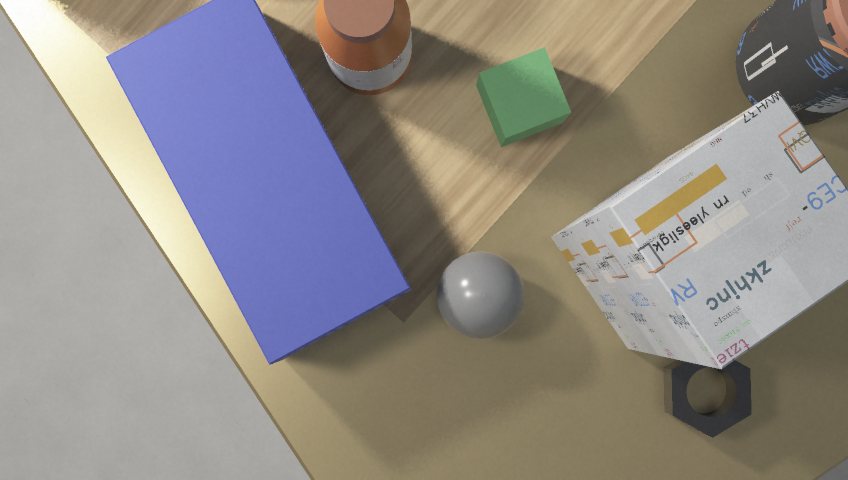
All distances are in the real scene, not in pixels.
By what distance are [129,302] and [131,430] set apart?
14.0 centimetres

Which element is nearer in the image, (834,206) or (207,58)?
(834,206)

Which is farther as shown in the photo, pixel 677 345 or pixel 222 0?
pixel 222 0

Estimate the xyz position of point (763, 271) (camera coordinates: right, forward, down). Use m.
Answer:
(0.118, 0.423, 0.011)

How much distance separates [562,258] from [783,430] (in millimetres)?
140

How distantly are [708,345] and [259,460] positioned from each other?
973 mm

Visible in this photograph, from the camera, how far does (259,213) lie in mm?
559

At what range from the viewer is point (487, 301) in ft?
1.88

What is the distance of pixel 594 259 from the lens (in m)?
0.53

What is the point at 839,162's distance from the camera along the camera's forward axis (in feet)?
2.03

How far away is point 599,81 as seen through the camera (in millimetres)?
622

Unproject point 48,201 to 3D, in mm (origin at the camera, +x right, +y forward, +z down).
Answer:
(-415, 1346, -43)

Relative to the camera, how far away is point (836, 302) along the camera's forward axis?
0.62 meters

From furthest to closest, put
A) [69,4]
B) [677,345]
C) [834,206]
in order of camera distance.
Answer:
[69,4], [677,345], [834,206]

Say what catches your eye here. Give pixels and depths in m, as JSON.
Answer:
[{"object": "ball", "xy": [480, 295], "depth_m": 0.573}, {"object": "cube", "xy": [522, 97], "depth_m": 0.587}]

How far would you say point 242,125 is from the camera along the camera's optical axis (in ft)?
1.84

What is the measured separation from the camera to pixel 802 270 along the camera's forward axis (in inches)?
16.65

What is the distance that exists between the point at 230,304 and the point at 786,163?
0.30m
